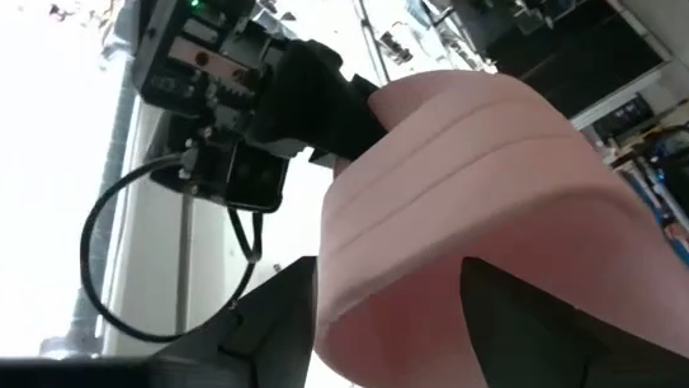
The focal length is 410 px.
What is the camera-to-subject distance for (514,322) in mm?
76

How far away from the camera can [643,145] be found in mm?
2551

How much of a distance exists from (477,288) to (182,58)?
0.544ft

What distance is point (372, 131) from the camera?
197 mm

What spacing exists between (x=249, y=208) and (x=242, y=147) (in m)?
0.04

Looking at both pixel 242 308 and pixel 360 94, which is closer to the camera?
pixel 242 308

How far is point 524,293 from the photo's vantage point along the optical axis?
80 mm

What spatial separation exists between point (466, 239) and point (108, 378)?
8.3 centimetres

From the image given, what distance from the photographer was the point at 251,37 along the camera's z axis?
21.0cm

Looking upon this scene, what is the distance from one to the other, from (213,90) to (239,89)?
12 mm

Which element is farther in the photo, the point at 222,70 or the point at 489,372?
the point at 222,70

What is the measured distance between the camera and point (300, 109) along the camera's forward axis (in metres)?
0.21

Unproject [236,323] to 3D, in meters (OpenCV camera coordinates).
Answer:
(-0.018, 0.022, 0.068)

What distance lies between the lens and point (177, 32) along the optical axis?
18.1 centimetres

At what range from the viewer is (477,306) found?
0.303 feet

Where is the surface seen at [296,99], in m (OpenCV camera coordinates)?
(-0.024, -0.048, 0.209)

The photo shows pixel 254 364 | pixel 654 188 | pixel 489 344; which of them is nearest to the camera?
pixel 254 364

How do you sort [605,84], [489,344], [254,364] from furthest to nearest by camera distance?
[605,84], [489,344], [254,364]

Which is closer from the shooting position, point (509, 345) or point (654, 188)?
point (509, 345)

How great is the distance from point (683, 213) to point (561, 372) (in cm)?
325.7

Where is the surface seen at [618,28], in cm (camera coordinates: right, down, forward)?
(286.1, -172.8, 421.8)

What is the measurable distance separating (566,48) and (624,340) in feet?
17.11

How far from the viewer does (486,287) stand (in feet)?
0.29
